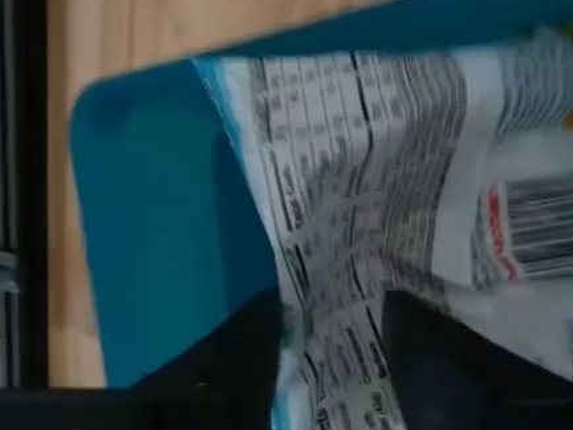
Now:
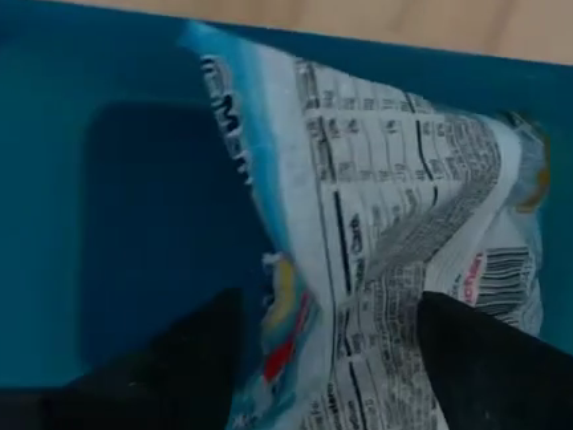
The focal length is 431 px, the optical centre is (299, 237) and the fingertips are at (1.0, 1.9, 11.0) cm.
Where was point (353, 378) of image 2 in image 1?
[370, 320]
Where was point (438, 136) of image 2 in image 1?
[383, 82]
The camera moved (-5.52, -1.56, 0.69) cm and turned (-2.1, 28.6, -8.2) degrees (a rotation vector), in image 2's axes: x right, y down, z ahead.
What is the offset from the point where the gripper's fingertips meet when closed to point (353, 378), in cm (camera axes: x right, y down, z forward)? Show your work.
In image 1: (370, 320)
Lens distortion: small
Without the rotation = (370, 320) rotated by (2.1, -28.6, 8.2) degrees = (137, 301)
Shift in x = 137 − 353 = -216 px
Pixels from centre = 137 − 299 = -162 px
Depth = (focal length × move right − pixels from centre × move ahead) / shift = (431 × (-5.52) − (-162) × 0.69) / (-216) = (-2379.12 − (-111.78)) / (-216) = -2267.34 / (-216) = 10.5 cm
Right of the camera = (x − centre x) × depth / focal length = (353 − 299) × 10.5 / 431 = 1.3 cm
Down from the camera = (y − centre y) × depth / focal length = (378 − 237) × 10.5 / 431 = 3.4 cm
From the fingertips = (right, down, depth) − fingertips = (1.3, 3.4, 10.5) − (1.0, 1.9, 11.0) = (0.3, 1.5, -0.5) cm
If I closed now, would that point be between the fingertips? maybe
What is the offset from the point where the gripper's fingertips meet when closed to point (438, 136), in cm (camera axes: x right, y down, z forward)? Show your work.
In image 1: (383, 82)
Lens distortion: small
Without the rotation = (383, 82) rotated by (2.1, -28.6, 8.2) degrees = (187, 59)
Shift in x = 187 − 438 = -251 px
Pixels from centre = 187 − 299 = -112 px
Depth = (focal length × move right − pixels from centre × move ahead) / shift = (431 × (-5.52) − (-112) × 0.69) / (-251) = (-2379.12 − (-77.28)) / (-251) = -2301.84 / (-251) = 9.2 cm
Right of the camera = (x − centre x) × depth / focal length = (438 − 299) × 9.2 / 431 = 3.0 cm
Down from the camera = (y − centre y) × depth / focal length = (136 − 237) × 9.2 / 431 = -2.2 cm
From the fingertips = (right, down, depth) − fingertips = (3.0, -2.2, 9.2) − (1.0, 1.9, 11.0) = (2.0, -4.1, -1.8) cm
If I closed now, would that point be between the fingertips? no
